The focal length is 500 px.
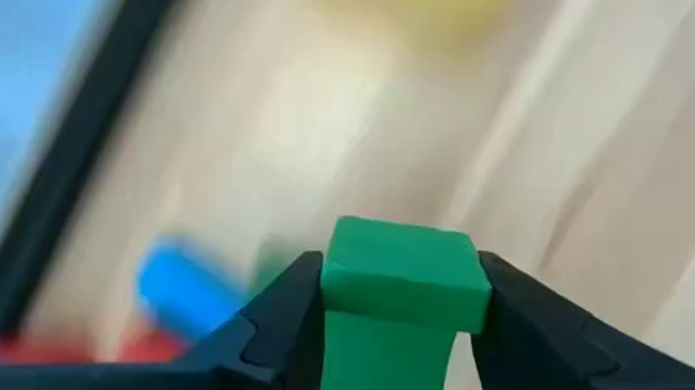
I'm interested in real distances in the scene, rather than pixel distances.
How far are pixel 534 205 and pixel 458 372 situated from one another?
0.251ft

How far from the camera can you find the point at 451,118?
0.209 meters

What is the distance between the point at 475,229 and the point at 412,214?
0.027 m

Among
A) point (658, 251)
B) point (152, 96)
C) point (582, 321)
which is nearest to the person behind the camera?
point (582, 321)

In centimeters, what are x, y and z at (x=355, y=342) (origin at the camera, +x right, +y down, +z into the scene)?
(0.1, 2.8, 9.5)

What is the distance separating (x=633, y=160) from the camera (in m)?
0.202

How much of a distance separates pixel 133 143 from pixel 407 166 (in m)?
0.123

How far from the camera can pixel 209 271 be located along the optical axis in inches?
8.50

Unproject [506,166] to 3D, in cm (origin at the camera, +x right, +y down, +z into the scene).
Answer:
(6.5, -1.2, 20.7)

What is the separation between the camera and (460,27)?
20.8 centimetres

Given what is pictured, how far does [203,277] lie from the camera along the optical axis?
0.209 m

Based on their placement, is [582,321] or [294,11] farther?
[294,11]

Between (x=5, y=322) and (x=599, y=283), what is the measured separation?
25.9 centimetres

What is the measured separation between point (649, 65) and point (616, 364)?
0.179m

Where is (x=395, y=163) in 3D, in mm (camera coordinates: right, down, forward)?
(20, -13, 212)

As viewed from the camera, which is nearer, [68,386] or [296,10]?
[68,386]

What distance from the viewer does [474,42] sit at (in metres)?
0.207

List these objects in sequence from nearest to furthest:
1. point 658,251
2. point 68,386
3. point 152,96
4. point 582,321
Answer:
point 68,386 < point 582,321 < point 658,251 < point 152,96

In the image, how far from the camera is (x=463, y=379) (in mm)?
210

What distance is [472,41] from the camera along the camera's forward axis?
20.7cm

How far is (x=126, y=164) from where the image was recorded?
0.737 feet

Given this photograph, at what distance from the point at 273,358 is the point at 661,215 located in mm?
194

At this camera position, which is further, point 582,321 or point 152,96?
point 152,96
